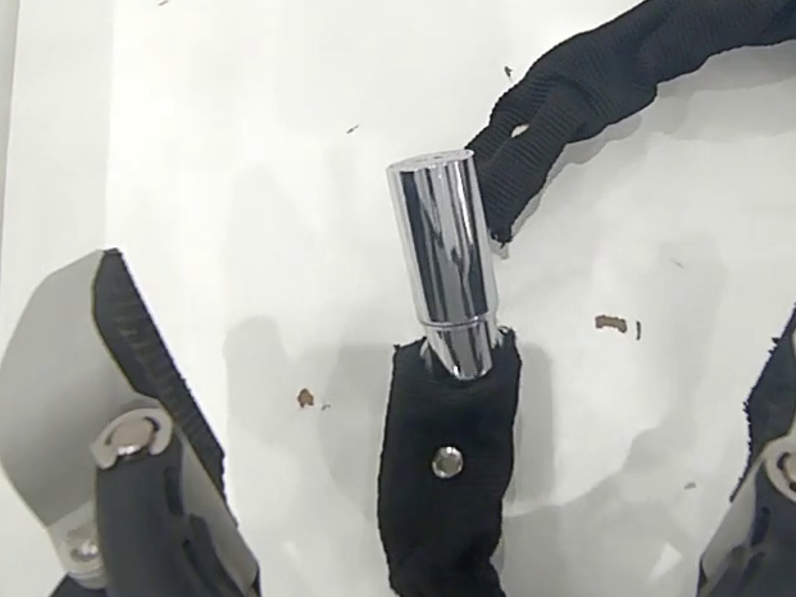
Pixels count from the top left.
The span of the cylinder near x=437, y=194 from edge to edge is 1.7 cm.
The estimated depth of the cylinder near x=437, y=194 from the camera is 12.1 cm.
